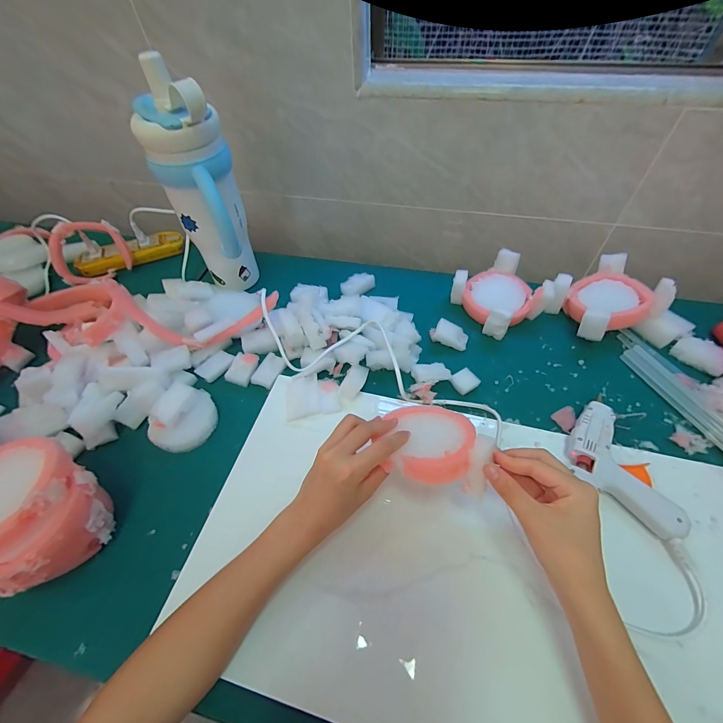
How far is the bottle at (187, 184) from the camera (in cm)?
47.1
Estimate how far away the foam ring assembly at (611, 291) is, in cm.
50.3
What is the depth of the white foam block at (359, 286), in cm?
57.2
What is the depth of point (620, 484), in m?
0.354
